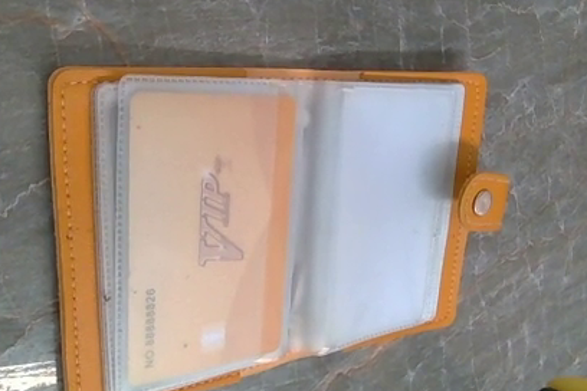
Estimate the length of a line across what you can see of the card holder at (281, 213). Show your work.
True span: about 10.1 cm
Edge pixels: (273, 71), (290, 359)
Span in the image = sqrt((290 - 273)^2 + (359 - 71)^2) = 289 px
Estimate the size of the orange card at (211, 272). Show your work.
True span: about 8.7 cm
Edge pixels: (211, 92), (211, 370)
Span in the image = 370 - 92 = 278 px
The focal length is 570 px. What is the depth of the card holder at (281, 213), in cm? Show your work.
Distance from the camera = focal length * true span / span in the image = 570 * 10.1 / 289 = 19.9 cm
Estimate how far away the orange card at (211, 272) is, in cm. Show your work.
Distance from the camera = focal length * true span / span in the image = 570 * 8.7 / 278 = 17.8 cm
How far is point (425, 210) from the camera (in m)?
0.210
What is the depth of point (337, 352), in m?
0.223
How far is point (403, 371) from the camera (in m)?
0.245
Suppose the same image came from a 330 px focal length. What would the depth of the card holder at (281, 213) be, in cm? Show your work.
Distance from the camera = focal length * true span / span in the image = 330 * 10.1 / 289 = 11.5 cm
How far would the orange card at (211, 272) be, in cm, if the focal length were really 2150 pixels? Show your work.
Distance from the camera = focal length * true span / span in the image = 2150 * 8.7 / 278 = 67.3 cm
